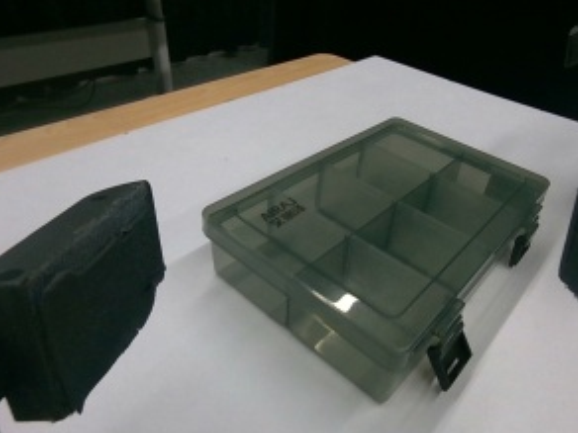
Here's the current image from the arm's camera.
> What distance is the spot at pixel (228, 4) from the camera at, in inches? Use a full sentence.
Looking through the camera, the spot at pixel (228, 4) is about 99.8 in away.
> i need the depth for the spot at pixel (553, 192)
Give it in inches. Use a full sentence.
Measured from the camera, the spot at pixel (553, 192) is 14.2 in away.
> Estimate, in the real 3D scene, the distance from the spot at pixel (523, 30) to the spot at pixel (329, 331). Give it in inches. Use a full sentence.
In the real scene, the spot at pixel (523, 30) and the spot at pixel (329, 331) are separated by 31.4 in, point to point.
